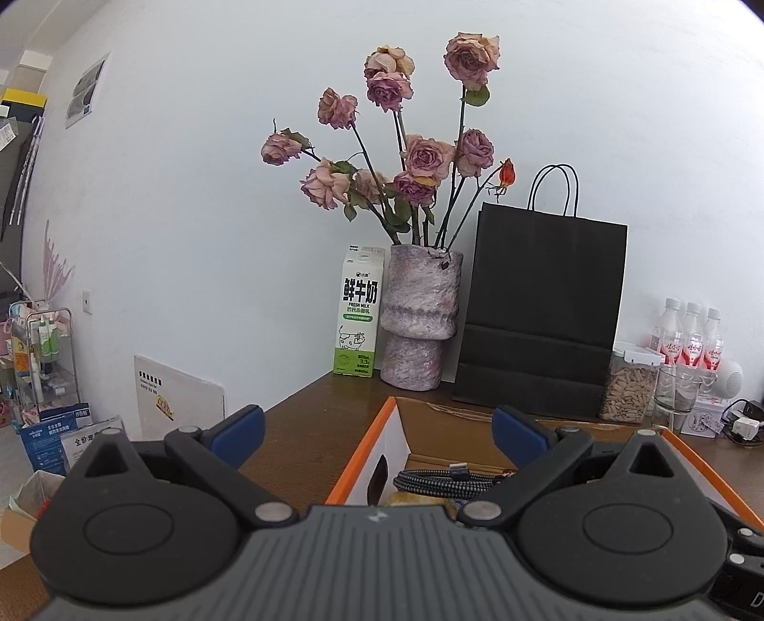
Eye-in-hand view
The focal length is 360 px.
Which border of the frame, right or left, lies furthest from the small white lid at pixel (632, 354)? Answer in JSON.

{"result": "left"}

With 12 o'clock as straight ahead, which is closer to the direction of the black paper bag at pixel (547, 277) for a viewer in front of the camera looking back at it: 9 o'clock or 3 o'clock? Answer in JSON.

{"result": "9 o'clock"}

